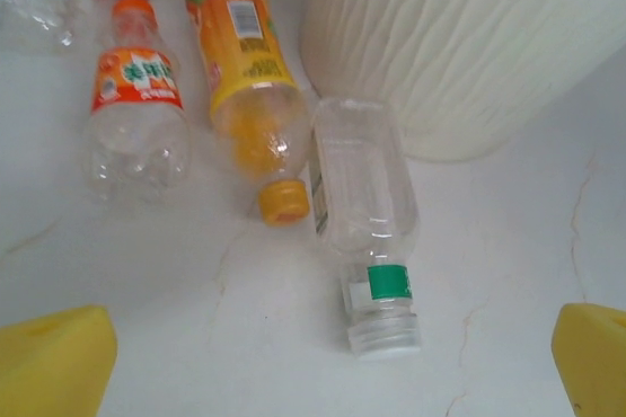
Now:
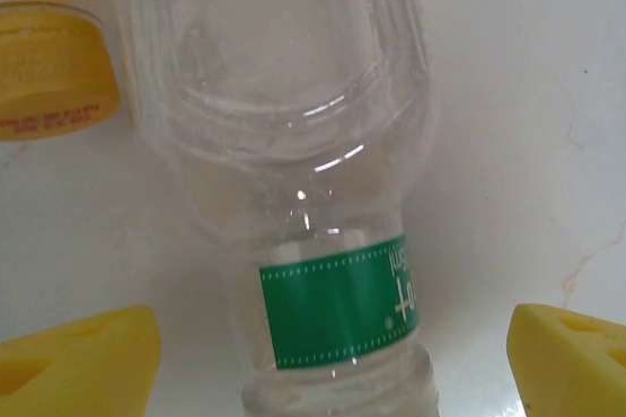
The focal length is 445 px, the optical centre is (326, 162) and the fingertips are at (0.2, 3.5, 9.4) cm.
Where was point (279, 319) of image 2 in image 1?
[374, 282]
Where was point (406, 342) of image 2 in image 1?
[410, 299]
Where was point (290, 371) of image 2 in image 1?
[377, 299]
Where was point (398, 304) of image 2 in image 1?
[407, 286]
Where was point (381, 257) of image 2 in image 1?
[402, 270]
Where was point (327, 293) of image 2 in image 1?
[388, 275]
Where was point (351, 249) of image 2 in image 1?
[394, 264]
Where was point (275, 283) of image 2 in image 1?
[373, 271]
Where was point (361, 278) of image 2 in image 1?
[397, 274]
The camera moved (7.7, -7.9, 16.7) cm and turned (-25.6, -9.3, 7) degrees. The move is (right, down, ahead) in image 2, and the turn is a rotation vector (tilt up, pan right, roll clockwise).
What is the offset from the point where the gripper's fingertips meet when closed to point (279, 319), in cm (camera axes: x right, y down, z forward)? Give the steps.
Match in image 1: (374, 282)
Lens distortion: small
Without the rotation = (374, 282) rotated by (25.6, 9.3, -7) degrees = (451, 69)
Parallax in y = 69 - 319 = -250 px
Pixels from centre = 69 - 162 = -93 px
Depth = (focal length * move down - pixels from centre * move ahead) / parallax = (445 * (-7.9) - (-93) * 16.7) / (-250) = (-3515.5 - (-1553.1)) / (-250) = -1962.4 / (-250) = 7.8 cm
Right of the camera = (x - centre x) * depth / focal length = (279 - 326) * 7.8 / 445 = -0.8 cm
Down from the camera = (y - centre y) * depth / focal length = (319 - 162) * 7.8 / 445 = 2.8 cm
Offset = (right, down, depth) - fingertips = (-0.8, 2.8, 7.8) - (0.2, 3.5, 9.4) = (-1.0, -0.7, -1.6) cm
If I closed now, would that point be between the fingertips? maybe
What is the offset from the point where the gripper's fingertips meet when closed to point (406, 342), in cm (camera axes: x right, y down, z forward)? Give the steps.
Match in image 1: (410, 299)
Lens distortion: small
Without the rotation = (410, 299) rotated by (25.6, 9.3, -7) degrees = (489, 81)
Parallax in y = 81 - 342 = -261 px
Pixels from centre = 81 - 162 = -81 px
Depth = (focal length * move down - pixels from centre * move ahead) / parallax = (445 * (-7.9) - (-81) * 16.7) / (-261) = (-3515.5 - (-1352.7)) / (-261) = -2162.8 / (-261) = 8.3 cm
Right of the camera = (x - centre x) * depth / focal length = (406 - 326) * 8.3 / 445 = 1.5 cm
Down from the camera = (y - centre y) * depth / focal length = (342 - 162) * 8.3 / 445 = 3.4 cm
Offset = (right, down, depth) - fingertips = (1.5, 3.4, 8.3) - (0.2, 3.5, 9.4) = (1.3, -0.1, -1.1) cm
If I closed now, would that point be between the fingertips? yes
